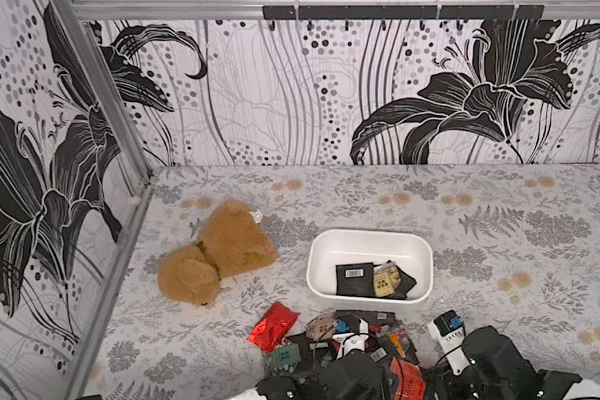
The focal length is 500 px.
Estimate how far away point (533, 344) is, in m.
0.948
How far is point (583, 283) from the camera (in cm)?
103.2
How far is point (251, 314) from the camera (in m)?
0.987
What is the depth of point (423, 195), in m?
1.186
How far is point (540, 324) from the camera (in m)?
0.973
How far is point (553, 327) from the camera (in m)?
0.967
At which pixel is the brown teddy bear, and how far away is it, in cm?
(234, 240), 97.1 cm
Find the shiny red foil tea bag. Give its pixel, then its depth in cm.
(270, 329), 94.3 cm
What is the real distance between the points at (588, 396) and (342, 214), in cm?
67.4
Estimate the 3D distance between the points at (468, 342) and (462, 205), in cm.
51.0
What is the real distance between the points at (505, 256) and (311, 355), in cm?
45.9
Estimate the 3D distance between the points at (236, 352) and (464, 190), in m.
0.636
